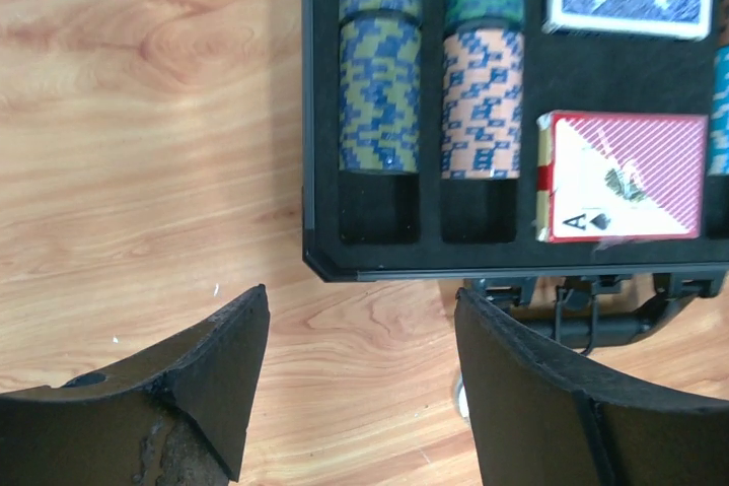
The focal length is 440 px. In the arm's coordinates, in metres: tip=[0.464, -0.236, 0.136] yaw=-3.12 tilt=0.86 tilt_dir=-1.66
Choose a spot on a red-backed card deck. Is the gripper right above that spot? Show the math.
Red-backed card deck: at (622, 160)
Spot straight below the gripper: (343, 277)
Gap right in the picture ≈ 0.142 m
Gap up in the picture ≈ 0.061 m
Picture right, in the arm's axes = (cos(yaw), sin(yaw)) = (cos(-3.12), sin(-3.12)) = (-1.000, -0.022)
Picture up, in the arm's axes = (-sin(yaw), cos(yaw)) = (0.022, -1.000)
Move = gap right × picture right + gap up × picture up = 0.142 × (-1.000, -0.022) + 0.061 × (0.022, -1.000) = (-0.141, -0.064) m
New position = tip + move = (0.464, -0.236) + (-0.141, -0.064) = (0.323, -0.300) m
Distance to move = √((-0.141)² + (-0.064)²) = 0.155 m
Lined up (within 0.02 m)? 0.155 ≥ 0.02, so no
